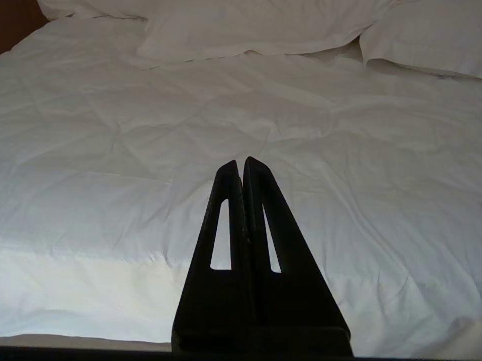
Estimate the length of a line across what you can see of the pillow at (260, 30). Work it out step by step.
Physical size ≈ 58.6 cm
Opposite edges: (146, 30), (363, 30)
Size in the image = 363 - 146 = 217 px
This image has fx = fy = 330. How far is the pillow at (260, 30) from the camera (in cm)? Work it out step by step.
Depth = focal length · physical size / size in the image = 330 · 58.6 / 217 = 89.1 cm
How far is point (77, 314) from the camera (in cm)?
58.6
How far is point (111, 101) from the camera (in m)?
0.757
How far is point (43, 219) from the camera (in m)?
0.522
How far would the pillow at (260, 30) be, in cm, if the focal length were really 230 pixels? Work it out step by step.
Depth = focal length · physical size / size in the image = 230 · 58.6 / 217 = 62.1 cm
